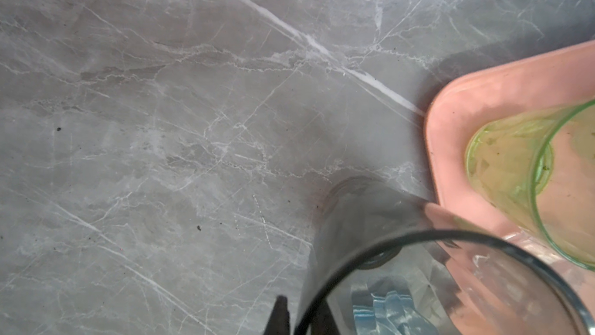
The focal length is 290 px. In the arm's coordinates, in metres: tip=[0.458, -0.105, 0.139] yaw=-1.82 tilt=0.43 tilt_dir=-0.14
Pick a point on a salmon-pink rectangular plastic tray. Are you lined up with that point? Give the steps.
Salmon-pink rectangular plastic tray: at (565, 76)
Going straight down, the gripper lands at: (311, 213)
Gap right in the picture ~ 0.171 m
Gap up in the picture ~ 0.089 m
Picture right, in the arm's axes = (cos(yaw), sin(yaw)) = (cos(-1.82), sin(-1.82)) = (-0.247, -0.969)
Picture up, in the arm's axes = (-sin(yaw), cos(yaw)) = (0.969, -0.247)
Move = gap right * picture right + gap up * picture up = 0.171 * (-0.247, -0.969) + 0.089 * (0.969, -0.247) = (0.044, -0.188) m
New position = tip + move = (0.458, -0.105) + (0.044, -0.188) = (0.502, -0.293) m
Length of the move = sqrt(0.044**2 + (-0.188)**2) = 0.193 m
Lined up (within 0.02 m)? 0.193 >= 0.02, so no
